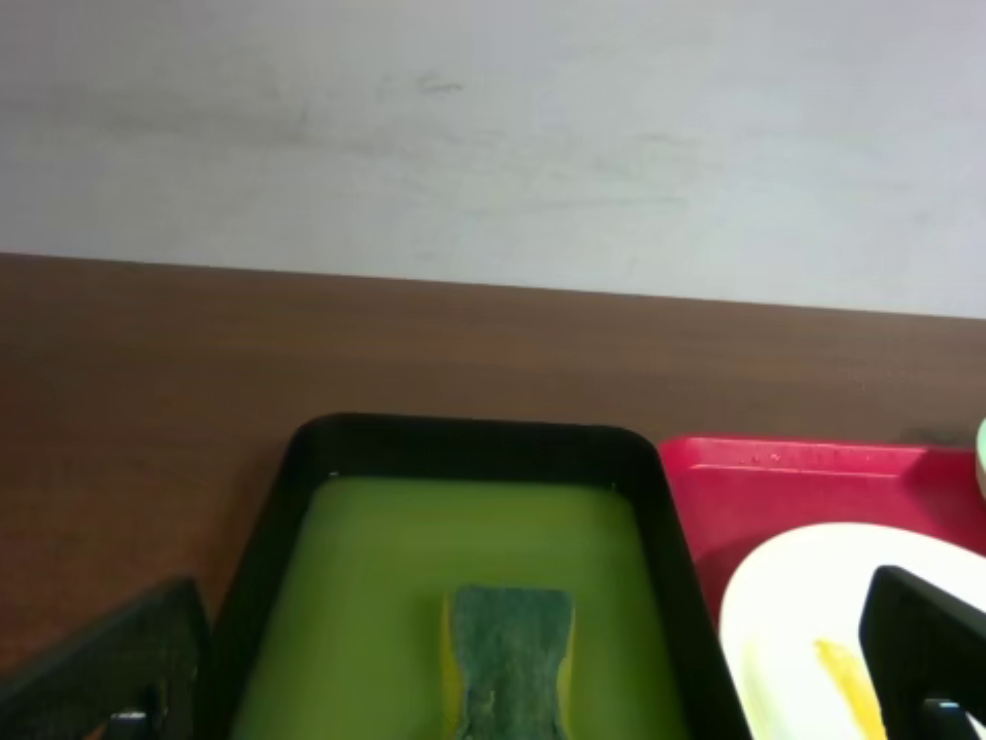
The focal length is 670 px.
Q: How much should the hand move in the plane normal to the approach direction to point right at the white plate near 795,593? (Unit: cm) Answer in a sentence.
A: The sideways and vertical offset from the gripper's axis to the white plate near 795,593 is 12.3 cm to the right and 16.3 cm down.
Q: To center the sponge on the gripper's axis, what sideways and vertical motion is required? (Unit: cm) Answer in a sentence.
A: Aiming the tool tip at the sponge without moving forward requires 1.2 cm to the left and 13.1 cm down.
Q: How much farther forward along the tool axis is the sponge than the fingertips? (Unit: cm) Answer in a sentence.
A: Projected onto the approach axis, the distance from the fingertips to the sponge comes to 11.9 cm.
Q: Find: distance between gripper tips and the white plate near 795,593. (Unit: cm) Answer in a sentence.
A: The straight-line distance between the gripper tips and the white plate near 795,593 is 26.4 cm.
